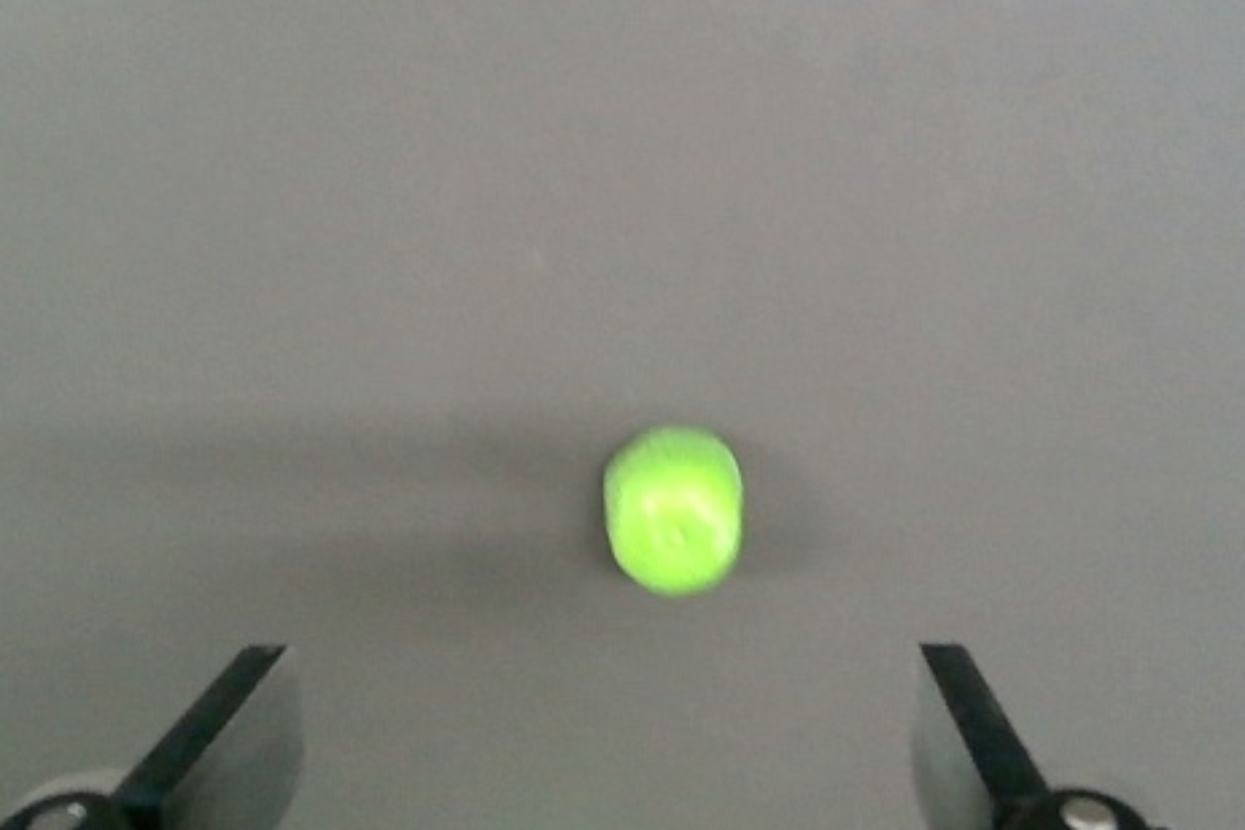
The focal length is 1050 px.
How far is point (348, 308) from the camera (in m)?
0.530
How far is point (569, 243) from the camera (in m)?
0.524
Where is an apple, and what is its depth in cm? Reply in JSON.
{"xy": [675, 507], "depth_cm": 48.3}
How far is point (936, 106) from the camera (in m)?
0.512
